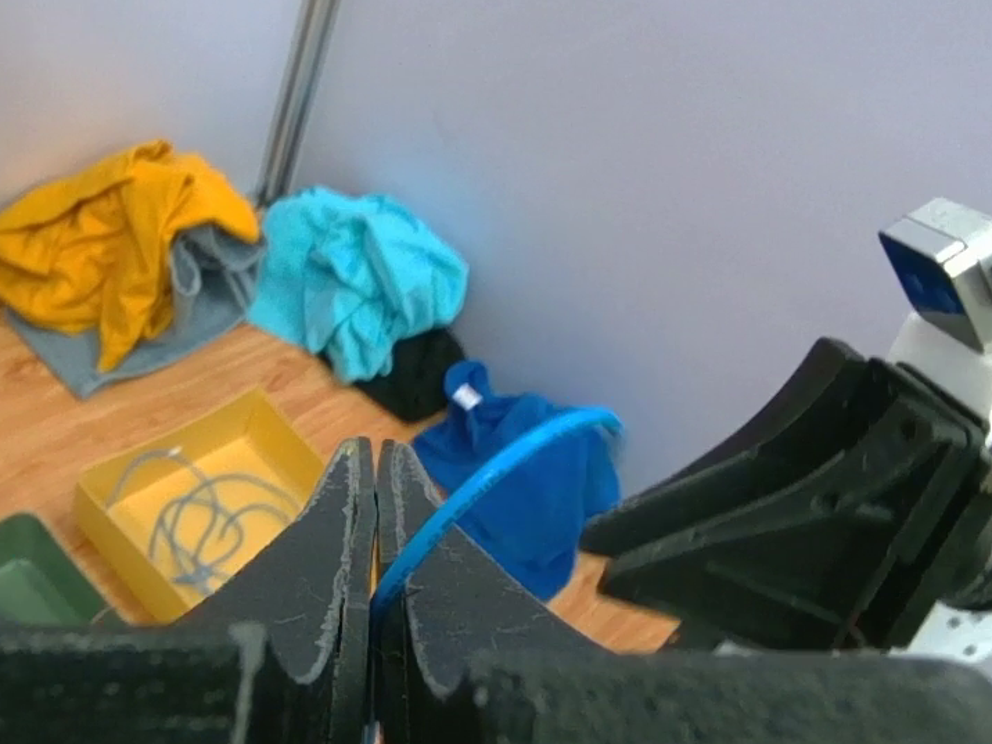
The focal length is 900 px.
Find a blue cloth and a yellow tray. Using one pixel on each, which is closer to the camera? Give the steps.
Blue cloth: at (366, 279), depth ≈ 91.0 cm
Yellow tray: at (237, 438), depth ≈ 81.6 cm
Compare the depths: 81.6 < 91.0
Closer: yellow tray
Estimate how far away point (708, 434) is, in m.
0.847
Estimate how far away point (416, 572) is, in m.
0.089
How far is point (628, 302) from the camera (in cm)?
86.0
